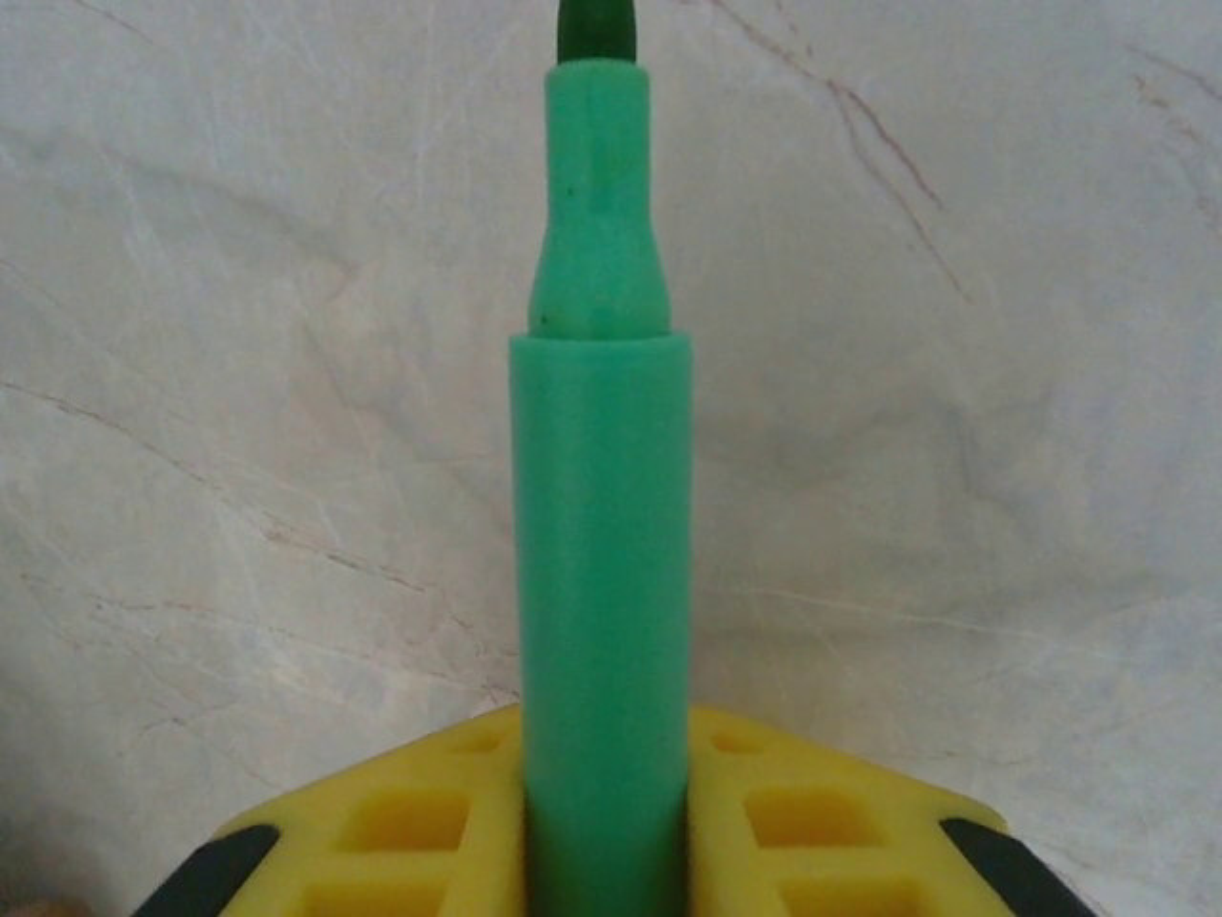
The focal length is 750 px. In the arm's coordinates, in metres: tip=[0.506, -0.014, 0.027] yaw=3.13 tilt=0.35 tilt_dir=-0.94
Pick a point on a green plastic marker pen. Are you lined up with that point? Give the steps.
Green plastic marker pen: pixel (600, 574)
Spot straight below the gripper: (606, 744)
Offset right in the image ≈ 0.006 m
Offset up in the image ≈ 0.031 m
Image right, in the arm's axes = (cos(yaw), sin(yaw)) = (cos(3.13), sin(3.13)) = (-1.000, 0.012)
Image up, in the arm's axes = (-sin(yaw), cos(yaw)) = (-0.012, -1.000)
Move = offset right × image right + offset up × image up = 0.006 × (-1.000, 0.012) + 0.031 × (-0.012, -1.000) = (-0.006, -0.031) m
Target = tip + move = (0.506, -0.014) + (-0.006, -0.031) = (0.500, -0.045) m
Length of the move = √((-0.006)² + (-0.031)²) = 0.032 m
Lined up (within 0.02 m)? 0.032 ≥ 0.02, so no
